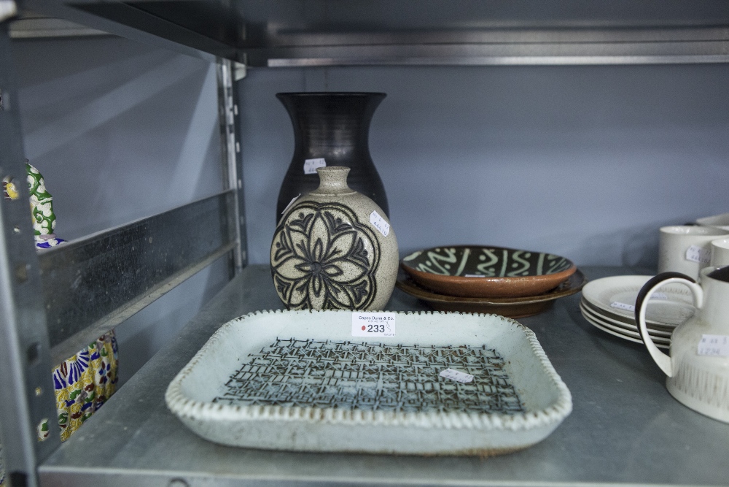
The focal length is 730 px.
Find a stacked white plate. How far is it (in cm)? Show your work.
Location: (622, 303)
Edges: (581, 301), (692, 315)
Size in the image = √((692 - 581)² + (315 - 301)²) = 112 px
Actual size ≈ 12.6 cm
Depth = focal length · actual size / size in the image = 730 · 12.6 / 112 = 82.1 cm
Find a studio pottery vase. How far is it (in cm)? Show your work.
Location: (334, 250)
Edges: (330, 166), (336, 308)
Size in the image = √((336 - 330)² + (308 - 166)²) = 142 px
Actual size ≈ 15.4 cm
Depth = focal length · actual size / size in the image = 730 · 15.4 / 142 = 79.2 cm
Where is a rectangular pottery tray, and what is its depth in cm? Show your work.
Location: (372, 384)
Edges: (170, 384), (567, 390)
Size in the image = √((567 - 170)² + (390 - 384)²) = 397 px
Actual size ≈ 36.6 cm
Depth = focal length · actual size / size in the image = 730 · 36.6 / 397 = 67.3 cm
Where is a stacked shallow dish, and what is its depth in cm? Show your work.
Location: (488, 279)
Edges: (401, 276), (583, 283)
Size in the image = √((583 - 401)² + (283 - 276)²) = 182 px
Actual size ≈ 21.7 cm
Depth = focal length · actual size / size in the image = 730 · 21.7 / 182 = 87.0 cm
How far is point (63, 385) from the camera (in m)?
0.804
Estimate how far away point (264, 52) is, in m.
1.063
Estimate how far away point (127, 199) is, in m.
1.147
